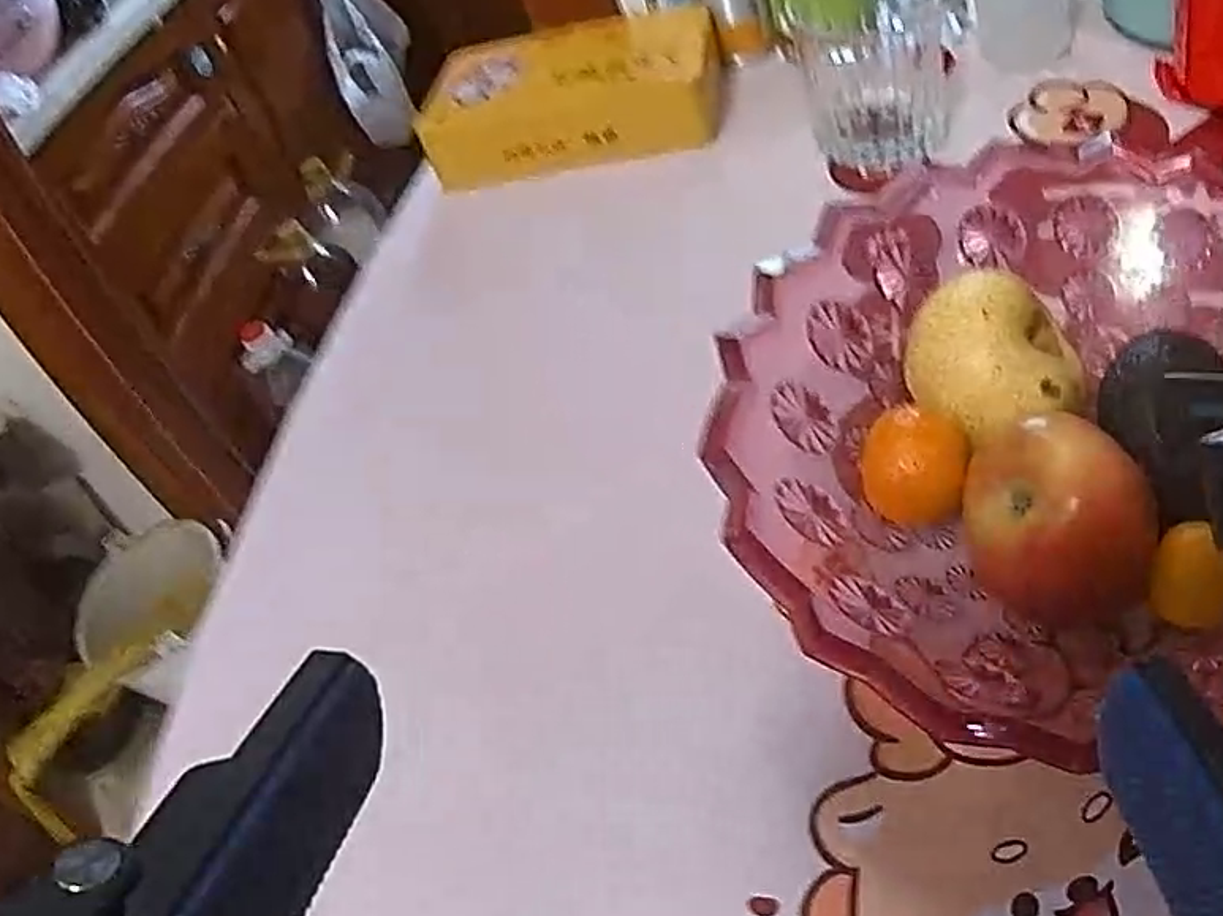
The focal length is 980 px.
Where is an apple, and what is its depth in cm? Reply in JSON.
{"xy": [1054, 497], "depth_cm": 28.7}
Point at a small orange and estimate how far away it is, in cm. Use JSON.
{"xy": [913, 461], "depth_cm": 32.3}
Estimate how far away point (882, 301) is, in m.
0.39
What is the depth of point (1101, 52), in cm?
56.5
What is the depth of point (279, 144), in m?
1.51
